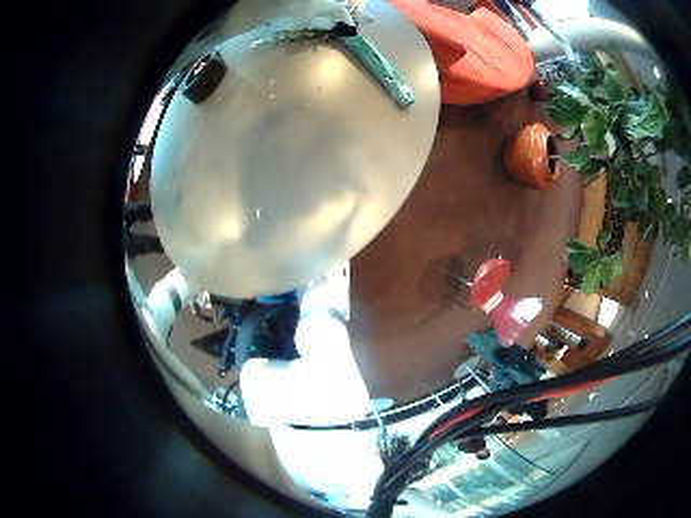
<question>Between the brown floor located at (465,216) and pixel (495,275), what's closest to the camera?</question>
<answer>The closer one is pixel (495,275).</answer>
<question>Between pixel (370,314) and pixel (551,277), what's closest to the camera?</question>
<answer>The closer one is pixel (370,314).</answer>
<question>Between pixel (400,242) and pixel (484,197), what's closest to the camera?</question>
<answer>The closer one is pixel (400,242).</answer>
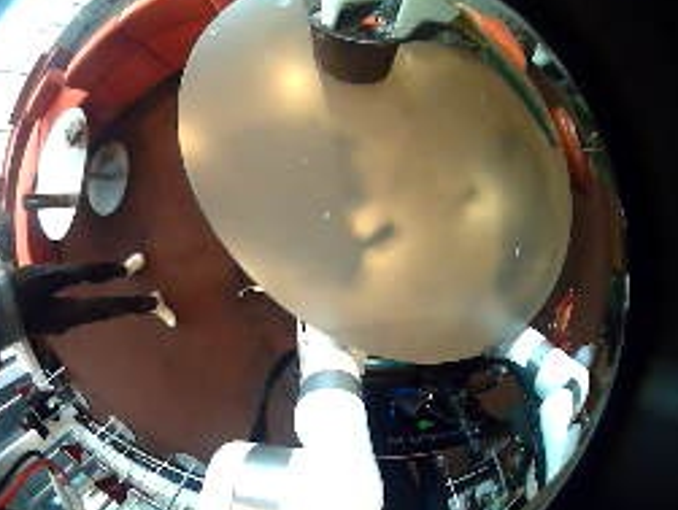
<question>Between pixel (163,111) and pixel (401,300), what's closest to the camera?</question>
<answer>The closer one is pixel (401,300).</answer>
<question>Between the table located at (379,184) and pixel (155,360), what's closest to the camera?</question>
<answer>The closer one is the table located at (379,184).</answer>
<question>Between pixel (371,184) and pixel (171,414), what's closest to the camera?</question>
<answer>The closer one is pixel (371,184).</answer>
